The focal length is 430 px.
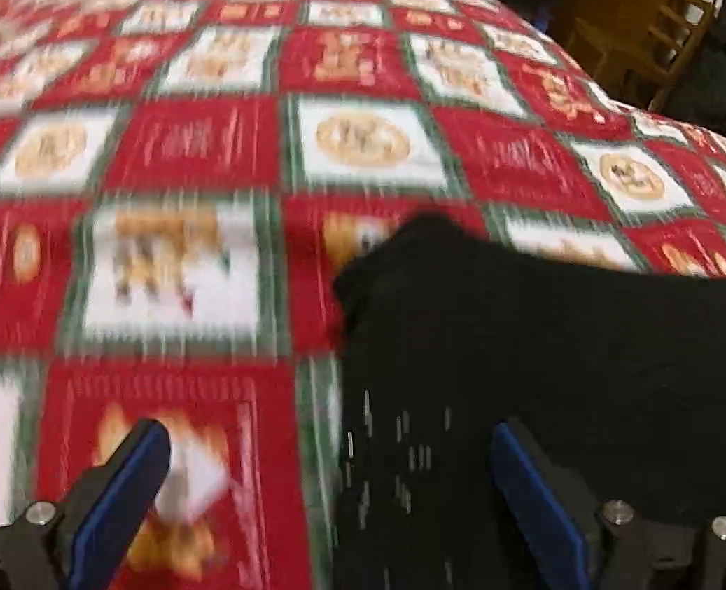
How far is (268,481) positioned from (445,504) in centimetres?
5.6

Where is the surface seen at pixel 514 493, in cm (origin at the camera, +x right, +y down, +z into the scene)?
(3.7, 4.7, 9.1)

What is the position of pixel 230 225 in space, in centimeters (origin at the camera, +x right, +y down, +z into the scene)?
(-5.7, -3.0, 18.0)

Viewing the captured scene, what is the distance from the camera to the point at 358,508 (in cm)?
10.7

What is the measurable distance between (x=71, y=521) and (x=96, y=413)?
0.249ft

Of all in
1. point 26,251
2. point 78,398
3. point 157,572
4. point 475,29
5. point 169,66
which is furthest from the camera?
point 475,29

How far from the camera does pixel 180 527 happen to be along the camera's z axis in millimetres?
111

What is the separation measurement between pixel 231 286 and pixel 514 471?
0.400ft

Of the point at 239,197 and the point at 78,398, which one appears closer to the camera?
the point at 78,398

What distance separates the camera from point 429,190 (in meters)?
0.208

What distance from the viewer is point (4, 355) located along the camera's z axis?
0.128 metres

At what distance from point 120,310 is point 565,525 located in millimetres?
162

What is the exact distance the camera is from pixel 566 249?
20.0 cm

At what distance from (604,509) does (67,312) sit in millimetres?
188

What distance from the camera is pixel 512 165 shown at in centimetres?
23.4

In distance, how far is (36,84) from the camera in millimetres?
250

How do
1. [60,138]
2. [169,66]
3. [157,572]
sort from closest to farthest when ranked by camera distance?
[157,572] < [60,138] < [169,66]

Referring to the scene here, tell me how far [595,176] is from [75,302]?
0.991 ft

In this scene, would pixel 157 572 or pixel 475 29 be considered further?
pixel 475 29

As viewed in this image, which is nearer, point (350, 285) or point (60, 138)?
point (350, 285)

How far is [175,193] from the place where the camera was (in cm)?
18.9

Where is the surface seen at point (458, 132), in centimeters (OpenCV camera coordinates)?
(6.0, -9.9, 24.7)

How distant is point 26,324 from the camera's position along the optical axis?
13.8 cm
